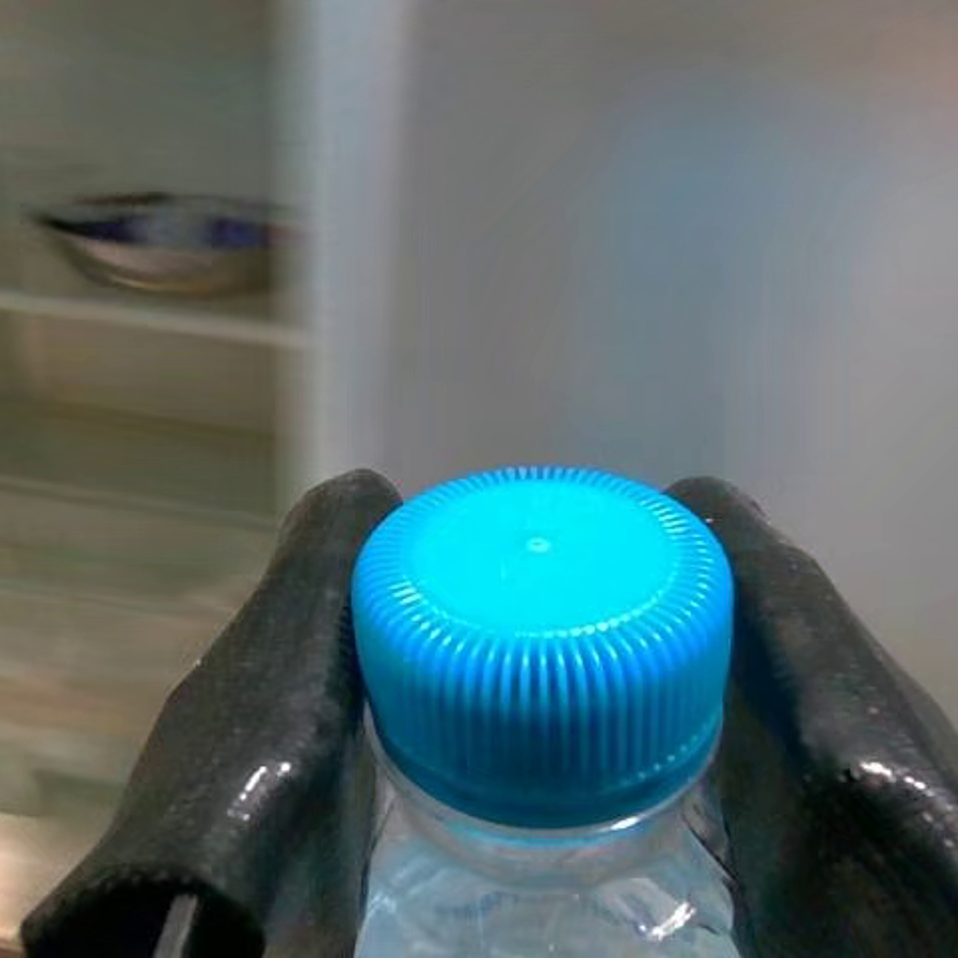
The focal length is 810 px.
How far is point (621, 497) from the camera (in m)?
0.08
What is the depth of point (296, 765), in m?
0.06
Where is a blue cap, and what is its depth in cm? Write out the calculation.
Location: (543, 607)
Opposite edges: (358, 647), (729, 647)
Span in pixels = 729 - 358 = 371 px
Actual span ≈ 3.0 cm
Depth = focal length * actual span / span in pixels = 810 * 3.0 / 371 = 6.5 cm
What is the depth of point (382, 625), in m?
0.06
